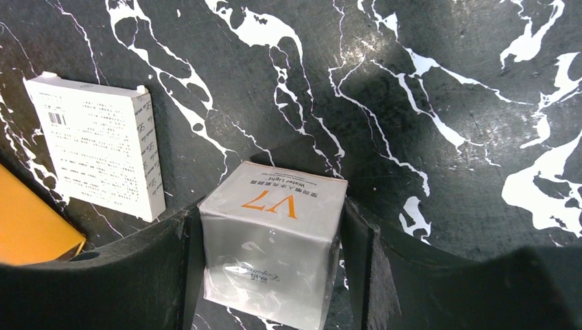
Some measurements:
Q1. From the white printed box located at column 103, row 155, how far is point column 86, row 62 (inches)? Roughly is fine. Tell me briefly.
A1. About 2 inches.

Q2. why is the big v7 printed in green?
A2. it's not green, it's orange

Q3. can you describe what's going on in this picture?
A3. a dark gripper is reaching in from the bottom of the view, with a white printed box between its fingers. another white box covered in small print lies to the left, and part of something orange-yellow shows at the left edge. it's all on a black marble-look surface with white veins.

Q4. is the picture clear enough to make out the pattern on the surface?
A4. yes, it's lit well enough and sharp enough to see the pattern clearly.

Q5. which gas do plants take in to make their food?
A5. carbon dioxide

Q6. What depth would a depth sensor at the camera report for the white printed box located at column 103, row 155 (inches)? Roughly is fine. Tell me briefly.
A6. Estimated at 7 inches.

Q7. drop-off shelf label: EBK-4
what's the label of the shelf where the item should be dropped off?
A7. the drop-off shelf is labelled EBK-4.

